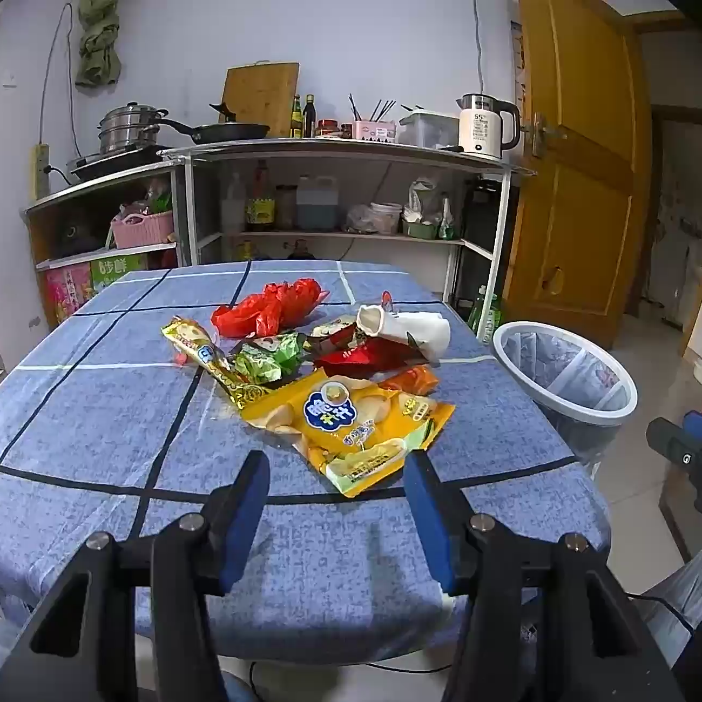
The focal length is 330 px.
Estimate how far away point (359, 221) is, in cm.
117.0
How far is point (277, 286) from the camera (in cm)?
36.1
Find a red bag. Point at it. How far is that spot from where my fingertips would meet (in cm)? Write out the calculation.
Where the fingertips would meet: at (334, 457), depth ~ 13.1 cm
Red bag: at (284, 305), depth ~ 34.8 cm
Ahead = object depth - fingertip depth = 34.8 - 13.1 = 21.7 cm
Right of the fingertips ~ -5.4 cm
Down from the fingertips ~ -10.4 cm
Straight-line distance = sqrt(ahead**2 + right**2 + down**2) = sqrt(21.7**2 + (-5.4)**2 + (-10.4)**2) = 24.7 cm
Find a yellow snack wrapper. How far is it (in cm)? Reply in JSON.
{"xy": [356, 430], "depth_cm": 22.4}
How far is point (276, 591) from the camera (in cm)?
13.3
